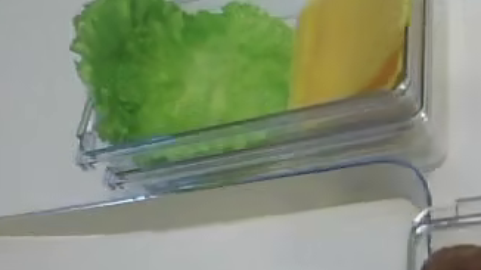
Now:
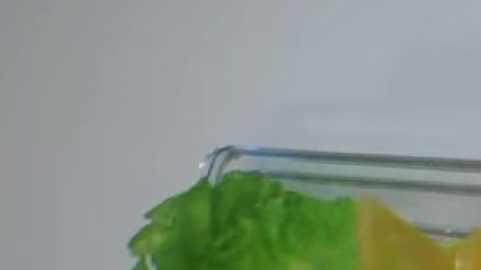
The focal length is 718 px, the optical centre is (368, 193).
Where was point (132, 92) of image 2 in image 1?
[42, 28]
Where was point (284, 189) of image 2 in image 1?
[181, 9]
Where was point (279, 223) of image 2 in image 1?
[181, 29]
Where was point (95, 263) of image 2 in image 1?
[28, 143]
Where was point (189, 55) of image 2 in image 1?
out of view
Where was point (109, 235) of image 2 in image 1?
[38, 121]
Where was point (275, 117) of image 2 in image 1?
hidden
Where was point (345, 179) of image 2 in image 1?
out of view
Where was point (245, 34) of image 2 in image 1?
out of view
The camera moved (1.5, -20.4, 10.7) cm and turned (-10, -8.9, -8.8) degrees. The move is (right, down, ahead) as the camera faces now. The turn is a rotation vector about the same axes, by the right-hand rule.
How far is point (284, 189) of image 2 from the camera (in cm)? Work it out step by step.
Match in image 1: (181, 9)
Lens distortion: small
Corrected for the turn = (181, 9) rotated by (10, 8.9, 8.8) degrees = (329, -145)
Parallax in y = -145 - 189 = -334 px
Pixels from centre = -145 - 193 = -338 px
Depth = (focal length · move down - pixels from centre · move ahead) / parallax = (718 · (-20.4) - (-338) · 10.7) / (-334) = (-14647.2 - (-3616.6)) / (-334) = -11030.6 / (-334) = 33.0 cm
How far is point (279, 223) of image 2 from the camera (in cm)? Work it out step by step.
Match in image 1: (181, 29)
Lens distortion: small
Corrected for the turn = (181, 29) rotated by (10, 8.9, 8.8) degrees = (326, -123)
Parallax in y = -123 - 223 = -346 px
Pixels from centre = -123 - 193 = -316 px
Depth = (focal length · move down - pixels from centre · move ahead) / parallax = (718 · (-20.4) - (-316) · 10.7) / (-346) = (-14647.2 - (-3381.2)) / (-346) = -11266 / (-346) = 32.6 cm
